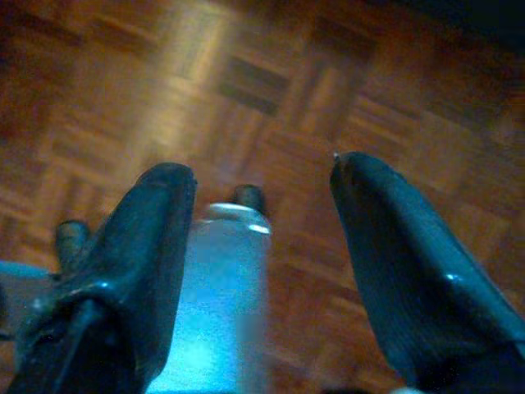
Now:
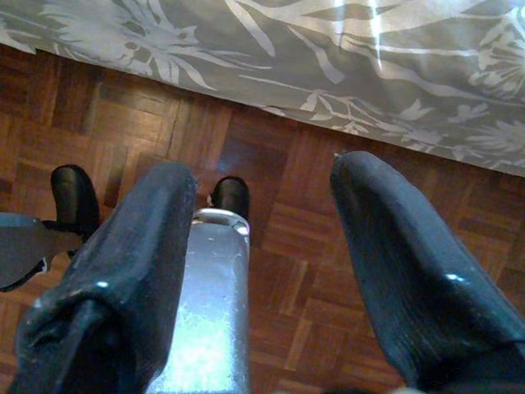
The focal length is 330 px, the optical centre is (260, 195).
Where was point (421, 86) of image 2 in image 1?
out of view
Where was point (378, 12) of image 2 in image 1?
out of view
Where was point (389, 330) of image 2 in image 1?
on the gripper
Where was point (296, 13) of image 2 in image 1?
out of view
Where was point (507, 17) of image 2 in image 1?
out of view
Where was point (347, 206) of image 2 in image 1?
on the gripper
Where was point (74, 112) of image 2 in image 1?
out of view
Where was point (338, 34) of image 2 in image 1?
out of view
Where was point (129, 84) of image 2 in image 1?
out of view
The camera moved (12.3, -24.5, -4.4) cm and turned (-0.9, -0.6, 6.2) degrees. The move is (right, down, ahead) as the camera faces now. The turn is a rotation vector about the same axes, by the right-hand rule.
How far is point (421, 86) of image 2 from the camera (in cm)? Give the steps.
Match in image 1: out of view, so can't triangulate
Estimated depth ≈ 28.6 cm
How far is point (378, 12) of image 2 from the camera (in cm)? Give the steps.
Match in image 1: out of view, so can't triangulate
Estimated depth ≈ 22.8 cm
